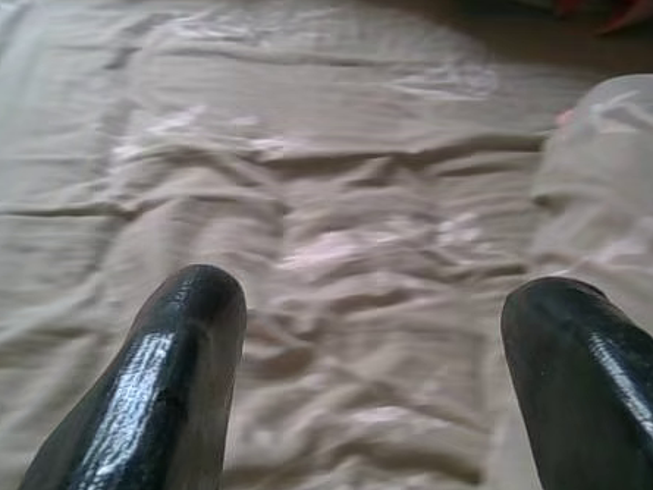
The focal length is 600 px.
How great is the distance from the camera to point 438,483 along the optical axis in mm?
373

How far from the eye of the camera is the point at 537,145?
2.111ft

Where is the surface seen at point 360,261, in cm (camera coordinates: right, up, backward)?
(2.9, -1.5, -51.0)

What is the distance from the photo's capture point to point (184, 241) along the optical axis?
1.651ft

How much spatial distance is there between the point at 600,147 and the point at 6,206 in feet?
1.674

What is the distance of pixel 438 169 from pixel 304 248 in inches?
7.15

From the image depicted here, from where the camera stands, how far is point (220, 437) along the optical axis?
0.285ft

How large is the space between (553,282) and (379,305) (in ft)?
1.261

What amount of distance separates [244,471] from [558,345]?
0.321m

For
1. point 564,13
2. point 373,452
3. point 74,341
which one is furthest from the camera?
point 564,13

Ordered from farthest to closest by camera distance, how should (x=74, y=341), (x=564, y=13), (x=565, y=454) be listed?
1. (x=564, y=13)
2. (x=74, y=341)
3. (x=565, y=454)

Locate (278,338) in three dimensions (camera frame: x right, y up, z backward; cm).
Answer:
(-3.6, -7.0, -44.0)

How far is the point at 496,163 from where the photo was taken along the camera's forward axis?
62.1 cm

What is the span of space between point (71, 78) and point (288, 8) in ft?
1.021

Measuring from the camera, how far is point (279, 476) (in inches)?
14.45

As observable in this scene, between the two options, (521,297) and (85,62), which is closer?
(521,297)

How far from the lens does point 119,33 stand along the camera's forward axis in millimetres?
734

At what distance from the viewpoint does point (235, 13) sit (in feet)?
2.599

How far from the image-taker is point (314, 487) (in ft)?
1.196

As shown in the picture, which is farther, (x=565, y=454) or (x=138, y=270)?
(x=138, y=270)

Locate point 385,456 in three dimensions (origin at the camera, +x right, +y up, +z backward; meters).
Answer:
(0.038, -0.139, -0.382)

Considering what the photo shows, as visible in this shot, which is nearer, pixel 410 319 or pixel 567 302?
pixel 567 302

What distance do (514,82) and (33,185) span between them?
0.560 metres
